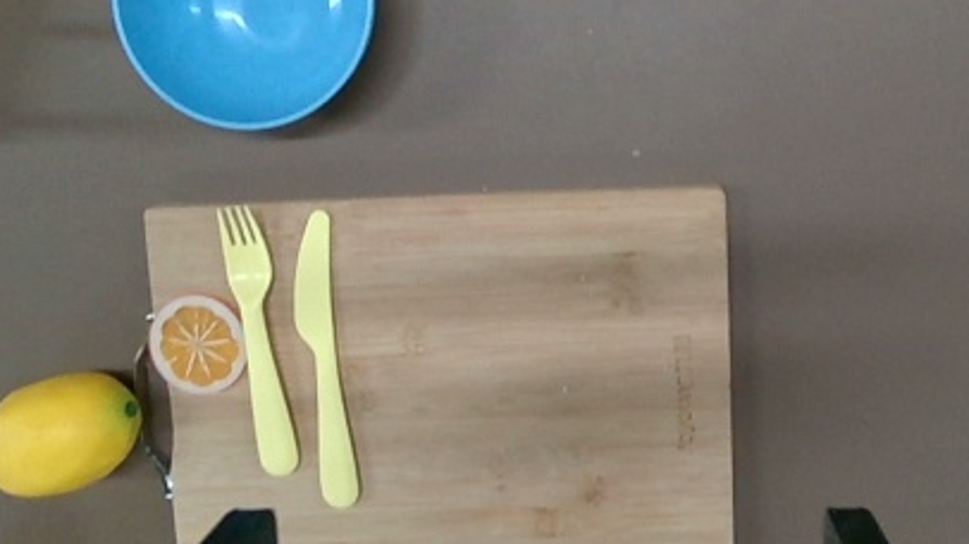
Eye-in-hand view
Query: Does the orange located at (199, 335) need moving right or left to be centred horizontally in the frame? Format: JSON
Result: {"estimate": "right"}
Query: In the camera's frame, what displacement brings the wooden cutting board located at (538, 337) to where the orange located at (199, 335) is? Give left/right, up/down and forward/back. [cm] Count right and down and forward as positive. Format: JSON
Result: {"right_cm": -19.4, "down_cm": -0.1, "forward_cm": -0.1}
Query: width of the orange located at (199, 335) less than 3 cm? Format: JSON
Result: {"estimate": false}
